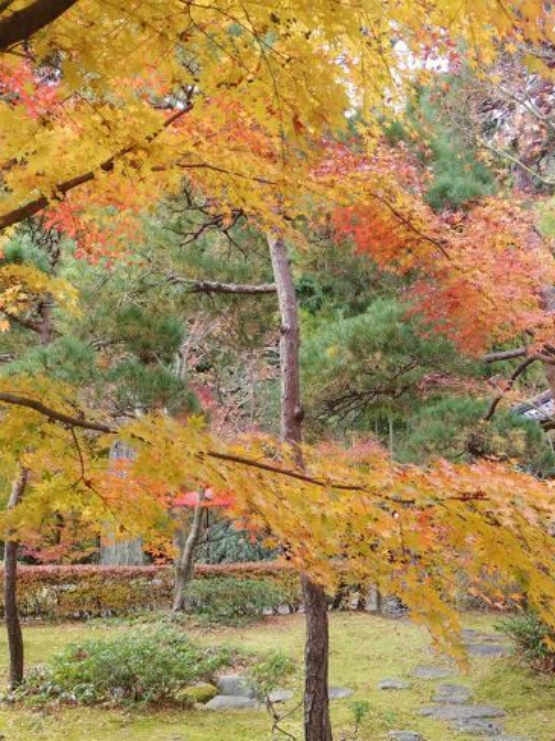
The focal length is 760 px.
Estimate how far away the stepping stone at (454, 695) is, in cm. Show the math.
Opposite edges: (434, 693), (471, 695)
Actual size ≈ 37.6 cm
Size in the image = √((471 - 434)² + (695 - 693)²) = 37 px
Depth = focal length × actual size / size in the image = 760 × 37.6 / 37 = 772.3 cm
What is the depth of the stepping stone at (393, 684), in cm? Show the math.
Opposite edges: (377, 684), (409, 684)
Actual size ≈ 34.9 cm
Size in the image = 409 - 377 = 32 px
Depth = focal length × actual size / size in the image = 760 × 34.9 / 32 = 828.9 cm
